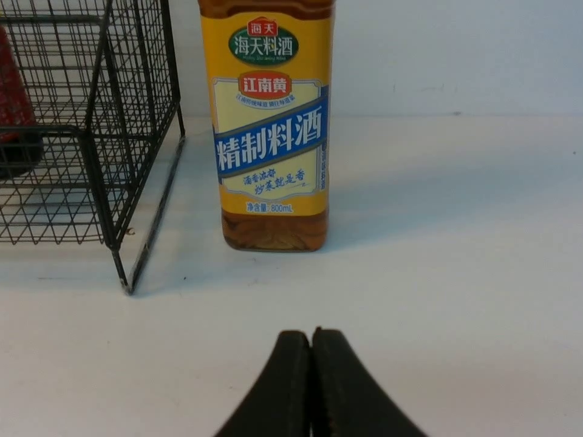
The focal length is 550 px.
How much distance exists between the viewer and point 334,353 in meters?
0.101

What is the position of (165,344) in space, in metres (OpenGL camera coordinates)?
(-0.074, -0.074, -0.324)

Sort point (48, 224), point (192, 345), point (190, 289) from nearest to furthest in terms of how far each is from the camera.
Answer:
point (192, 345), point (190, 289), point (48, 224)

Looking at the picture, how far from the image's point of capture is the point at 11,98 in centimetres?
38.8

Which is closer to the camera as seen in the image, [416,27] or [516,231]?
[516,231]

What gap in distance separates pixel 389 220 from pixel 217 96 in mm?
171

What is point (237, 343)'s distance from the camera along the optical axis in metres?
0.325

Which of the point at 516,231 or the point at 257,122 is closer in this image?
the point at 257,122

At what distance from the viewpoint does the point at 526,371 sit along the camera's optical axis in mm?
305

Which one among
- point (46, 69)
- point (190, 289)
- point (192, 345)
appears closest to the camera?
point (192, 345)

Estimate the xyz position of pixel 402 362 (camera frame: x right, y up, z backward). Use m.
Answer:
(0.063, -0.082, -0.312)

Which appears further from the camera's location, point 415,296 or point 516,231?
point 516,231

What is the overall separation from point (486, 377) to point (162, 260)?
22.3cm

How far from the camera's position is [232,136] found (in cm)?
34.1

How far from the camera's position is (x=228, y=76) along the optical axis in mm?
319

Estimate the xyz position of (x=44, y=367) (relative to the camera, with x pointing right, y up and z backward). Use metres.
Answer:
(-0.139, -0.084, -0.311)

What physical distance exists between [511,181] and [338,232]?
0.166 metres

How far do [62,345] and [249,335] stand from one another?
0.110m

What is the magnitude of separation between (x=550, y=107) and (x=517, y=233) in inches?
8.93

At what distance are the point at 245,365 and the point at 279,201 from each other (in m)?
0.111

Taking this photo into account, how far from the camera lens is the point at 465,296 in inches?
13.98

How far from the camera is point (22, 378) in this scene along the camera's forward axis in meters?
0.305

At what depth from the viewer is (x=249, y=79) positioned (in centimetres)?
31.9
